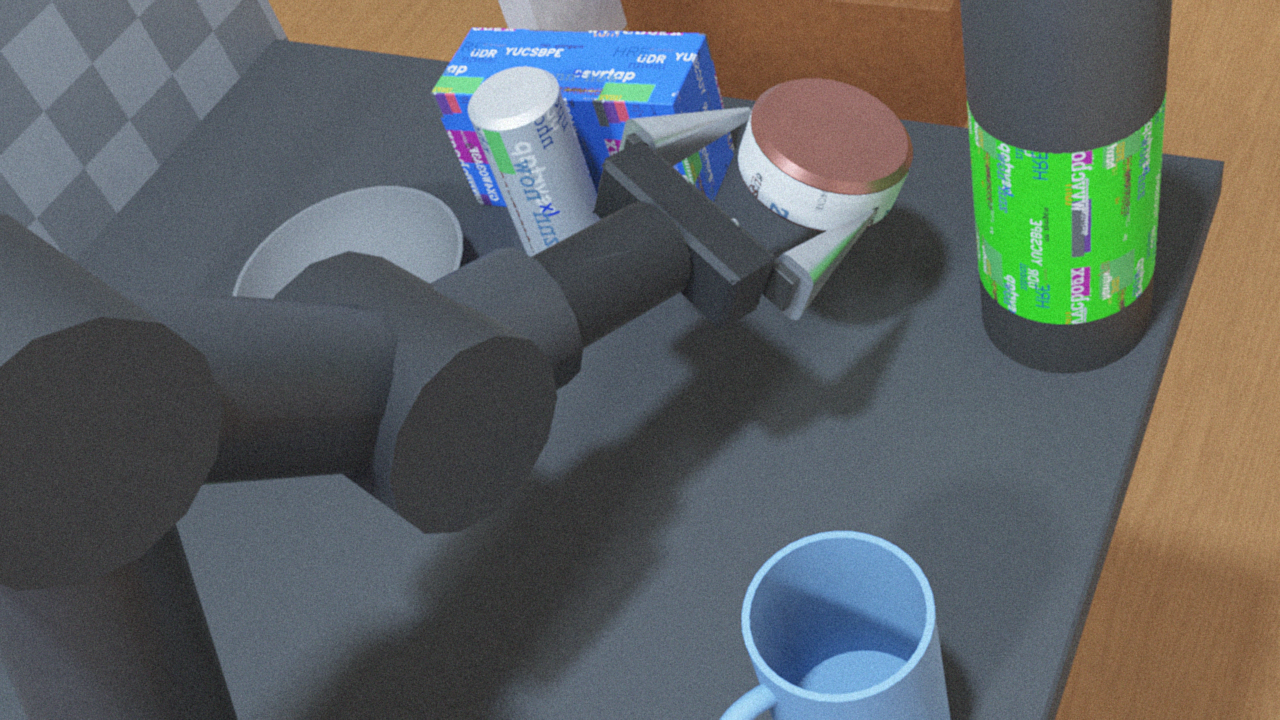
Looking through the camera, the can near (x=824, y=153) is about 679 mm away.
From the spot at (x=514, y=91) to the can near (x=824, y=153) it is 190 mm.
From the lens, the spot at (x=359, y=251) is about 903 mm away.
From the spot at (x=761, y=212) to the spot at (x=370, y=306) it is 370 mm.
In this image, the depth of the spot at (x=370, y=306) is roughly 538 mm.
